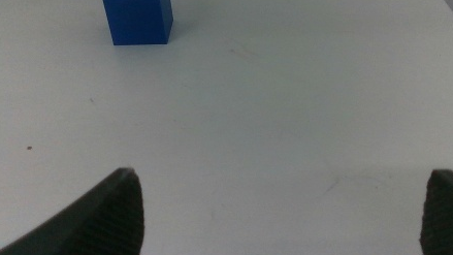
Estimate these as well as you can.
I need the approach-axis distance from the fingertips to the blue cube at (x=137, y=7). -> 32.5 centimeters
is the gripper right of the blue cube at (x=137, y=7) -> yes
